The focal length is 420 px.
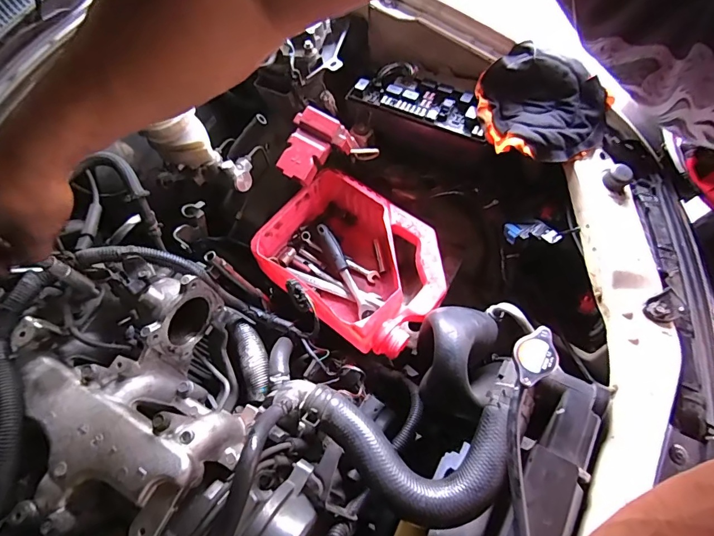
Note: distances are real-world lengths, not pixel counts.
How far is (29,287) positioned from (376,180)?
483 mm

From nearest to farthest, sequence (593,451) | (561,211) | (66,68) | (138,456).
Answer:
(66,68), (138,456), (593,451), (561,211)

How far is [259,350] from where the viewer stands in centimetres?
57.9

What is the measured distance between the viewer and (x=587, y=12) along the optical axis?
21.6 cm

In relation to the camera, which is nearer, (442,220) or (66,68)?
(66,68)

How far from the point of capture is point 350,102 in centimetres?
65.8

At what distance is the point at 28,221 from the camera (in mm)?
341

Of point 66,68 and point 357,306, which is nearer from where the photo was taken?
point 66,68

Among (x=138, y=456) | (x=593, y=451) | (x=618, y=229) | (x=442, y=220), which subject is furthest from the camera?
(x=442, y=220)

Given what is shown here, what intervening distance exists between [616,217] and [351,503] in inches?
19.44

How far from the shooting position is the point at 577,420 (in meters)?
0.429

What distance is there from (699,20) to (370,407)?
1.528 feet

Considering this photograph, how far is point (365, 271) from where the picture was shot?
0.700 metres

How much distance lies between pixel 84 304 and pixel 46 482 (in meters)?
0.179

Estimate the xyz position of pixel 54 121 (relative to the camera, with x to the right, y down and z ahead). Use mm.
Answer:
(-226, -110, 314)

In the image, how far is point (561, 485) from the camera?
395mm

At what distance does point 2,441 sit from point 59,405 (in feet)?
0.161

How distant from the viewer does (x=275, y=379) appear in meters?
0.529

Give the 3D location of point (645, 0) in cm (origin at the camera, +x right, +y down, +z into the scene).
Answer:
(13.8, -12.8, 20.1)

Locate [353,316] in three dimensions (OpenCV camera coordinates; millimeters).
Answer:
(-6, 79, 678)

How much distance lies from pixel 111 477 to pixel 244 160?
0.429 metres

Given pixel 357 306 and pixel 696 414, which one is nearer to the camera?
pixel 696 414

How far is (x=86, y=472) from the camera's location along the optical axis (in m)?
0.379
